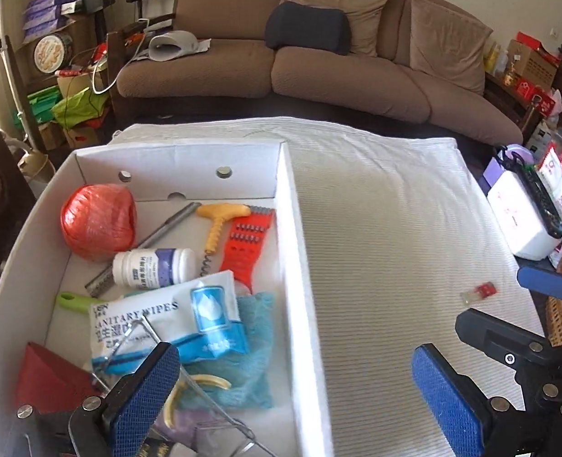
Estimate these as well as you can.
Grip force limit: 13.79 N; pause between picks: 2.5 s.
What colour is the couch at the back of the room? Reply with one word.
Brown
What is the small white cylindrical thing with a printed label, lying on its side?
It is a small plastic bottle or jar.
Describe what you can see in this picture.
An open white box full of household odds and ends sits on a surface covered with a pale striped cloth. Behind it is a couch with cushions, and there is clutter on both sides of the room. Parts of a black and blue gripper show along the bottom and right edges.
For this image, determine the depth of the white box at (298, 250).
About 0.238 m.
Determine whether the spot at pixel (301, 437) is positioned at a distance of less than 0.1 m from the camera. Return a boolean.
False
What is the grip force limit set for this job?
13.79 N
